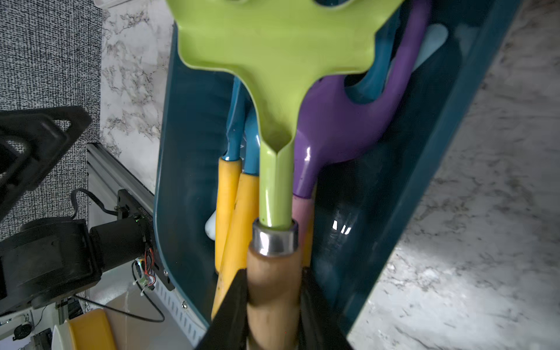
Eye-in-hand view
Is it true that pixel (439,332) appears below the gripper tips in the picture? Yes.
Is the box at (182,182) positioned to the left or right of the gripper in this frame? Left, I think.
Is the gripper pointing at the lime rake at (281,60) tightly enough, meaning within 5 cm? no
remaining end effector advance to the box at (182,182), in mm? Something like 86 mm.
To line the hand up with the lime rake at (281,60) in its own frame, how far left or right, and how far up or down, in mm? Move 3 mm right and 89 mm up.
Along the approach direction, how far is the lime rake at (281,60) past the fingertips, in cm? 1.4 cm or so.
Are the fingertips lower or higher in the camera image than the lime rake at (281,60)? In the camera image, the fingertips appear lower than the lime rake at (281,60).
